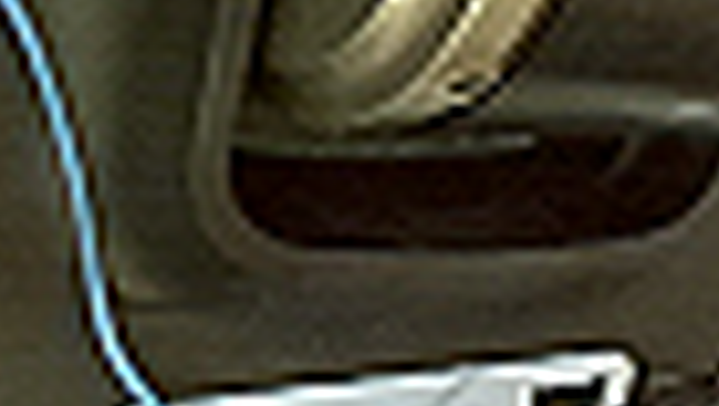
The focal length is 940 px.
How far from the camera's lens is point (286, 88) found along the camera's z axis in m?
0.217

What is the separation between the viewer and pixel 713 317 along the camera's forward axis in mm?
419

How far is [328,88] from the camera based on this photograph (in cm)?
20.6

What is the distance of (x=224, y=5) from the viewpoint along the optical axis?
0.215 metres

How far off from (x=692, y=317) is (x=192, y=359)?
8.96 inches

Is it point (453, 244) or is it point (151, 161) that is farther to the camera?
point (453, 244)

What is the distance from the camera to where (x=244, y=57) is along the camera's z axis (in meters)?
0.223

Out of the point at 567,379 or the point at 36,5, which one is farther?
the point at 567,379

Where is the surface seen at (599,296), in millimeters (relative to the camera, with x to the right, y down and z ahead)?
(86, 34, 370)

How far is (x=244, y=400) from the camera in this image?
284 millimetres

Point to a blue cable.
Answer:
(46, 78)

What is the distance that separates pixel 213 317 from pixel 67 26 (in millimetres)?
95

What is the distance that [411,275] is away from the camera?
0.912 feet

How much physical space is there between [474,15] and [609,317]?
0.222 meters

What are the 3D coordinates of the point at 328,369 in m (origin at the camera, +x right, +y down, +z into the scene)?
(-0.011, 0.052, 0.304)

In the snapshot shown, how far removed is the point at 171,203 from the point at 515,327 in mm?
155

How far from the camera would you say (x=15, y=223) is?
0.228 meters
